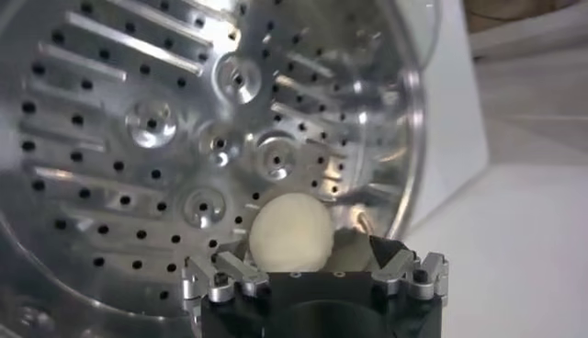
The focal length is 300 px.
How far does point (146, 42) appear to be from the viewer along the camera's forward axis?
205mm

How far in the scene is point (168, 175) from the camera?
0.226 metres

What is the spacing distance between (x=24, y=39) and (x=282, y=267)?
226mm

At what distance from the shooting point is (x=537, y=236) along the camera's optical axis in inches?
18.02

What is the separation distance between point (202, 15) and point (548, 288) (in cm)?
49.9

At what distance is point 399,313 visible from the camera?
137mm

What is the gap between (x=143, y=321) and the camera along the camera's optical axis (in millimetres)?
224

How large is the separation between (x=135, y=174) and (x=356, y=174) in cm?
18.9

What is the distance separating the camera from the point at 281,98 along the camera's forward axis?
259 millimetres

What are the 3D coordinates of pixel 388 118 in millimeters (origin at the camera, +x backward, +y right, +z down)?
(-264, 80, -49)

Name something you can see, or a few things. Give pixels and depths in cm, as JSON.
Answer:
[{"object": "steel tray", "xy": [138, 118], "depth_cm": 21.0}]

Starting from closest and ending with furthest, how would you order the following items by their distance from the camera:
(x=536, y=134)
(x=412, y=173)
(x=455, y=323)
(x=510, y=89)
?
1. (x=412, y=173)
2. (x=455, y=323)
3. (x=536, y=134)
4. (x=510, y=89)

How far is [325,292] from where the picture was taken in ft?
0.488

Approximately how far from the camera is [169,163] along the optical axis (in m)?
0.224

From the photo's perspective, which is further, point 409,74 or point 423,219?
point 423,219

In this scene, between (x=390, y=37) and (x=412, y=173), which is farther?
(x=412, y=173)

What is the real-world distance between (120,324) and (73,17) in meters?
0.205

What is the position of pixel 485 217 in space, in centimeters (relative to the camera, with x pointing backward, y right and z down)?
(-53.3, 33.6, 7.5)
